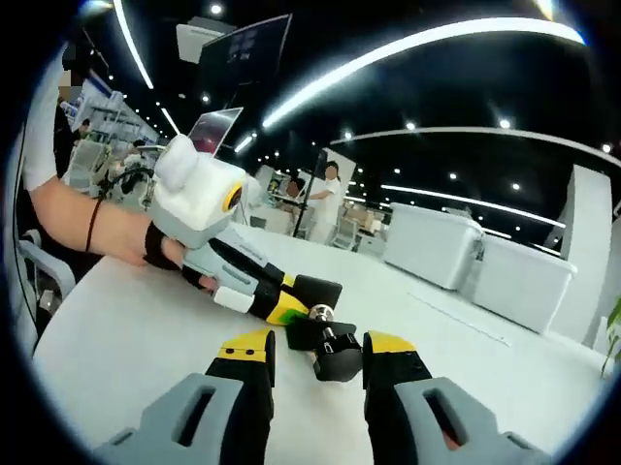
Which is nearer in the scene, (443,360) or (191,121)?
(443,360)

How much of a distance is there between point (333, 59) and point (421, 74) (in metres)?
1.173

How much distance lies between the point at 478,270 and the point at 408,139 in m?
3.701

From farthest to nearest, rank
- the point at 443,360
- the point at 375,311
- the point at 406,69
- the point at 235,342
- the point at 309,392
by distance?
the point at 406,69 → the point at 375,311 → the point at 443,360 → the point at 309,392 → the point at 235,342

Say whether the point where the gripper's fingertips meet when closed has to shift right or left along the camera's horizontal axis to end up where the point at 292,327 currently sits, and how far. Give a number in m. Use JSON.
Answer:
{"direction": "left", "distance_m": 0.036}

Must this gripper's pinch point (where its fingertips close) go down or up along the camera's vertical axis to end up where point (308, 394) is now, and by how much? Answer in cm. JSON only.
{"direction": "down", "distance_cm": 5.0}

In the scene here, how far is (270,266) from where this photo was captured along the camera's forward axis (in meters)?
0.204

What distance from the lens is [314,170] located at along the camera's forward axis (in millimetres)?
2035

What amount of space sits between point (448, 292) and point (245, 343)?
796 mm

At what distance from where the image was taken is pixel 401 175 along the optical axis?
4.906 metres

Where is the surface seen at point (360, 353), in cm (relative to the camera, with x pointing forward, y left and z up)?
(10.7, -2.3, -7.2)

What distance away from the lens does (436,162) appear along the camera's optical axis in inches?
145.88

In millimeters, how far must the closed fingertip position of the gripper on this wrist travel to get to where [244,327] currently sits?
87

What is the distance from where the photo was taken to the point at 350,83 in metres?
2.541

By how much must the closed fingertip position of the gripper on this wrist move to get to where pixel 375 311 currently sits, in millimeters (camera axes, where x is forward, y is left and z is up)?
(167, -73, -65)

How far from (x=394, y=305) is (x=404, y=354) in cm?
30.2

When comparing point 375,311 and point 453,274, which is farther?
point 453,274

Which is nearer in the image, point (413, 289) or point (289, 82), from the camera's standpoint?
point (413, 289)

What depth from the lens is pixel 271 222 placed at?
208.0cm

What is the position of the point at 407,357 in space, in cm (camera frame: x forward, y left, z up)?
(7.0, -3.6, -5.2)

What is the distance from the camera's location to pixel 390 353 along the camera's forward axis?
7.5 centimetres

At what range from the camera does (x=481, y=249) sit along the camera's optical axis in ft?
1.879

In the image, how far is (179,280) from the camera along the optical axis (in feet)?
0.583

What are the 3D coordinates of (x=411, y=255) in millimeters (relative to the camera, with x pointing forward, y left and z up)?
(802, -379, -90)

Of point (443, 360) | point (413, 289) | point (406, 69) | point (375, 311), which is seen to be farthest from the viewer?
point (406, 69)

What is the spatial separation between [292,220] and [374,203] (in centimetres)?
347.7

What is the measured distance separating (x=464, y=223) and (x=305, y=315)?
27.21 inches
